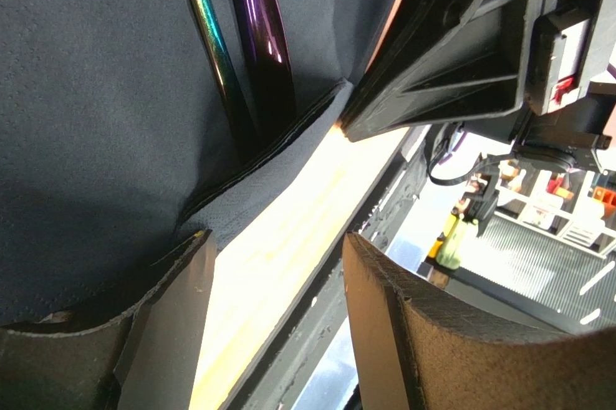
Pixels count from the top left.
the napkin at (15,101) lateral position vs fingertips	left 5.1cm
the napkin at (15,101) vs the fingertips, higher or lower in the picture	higher
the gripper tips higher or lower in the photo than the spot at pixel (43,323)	higher
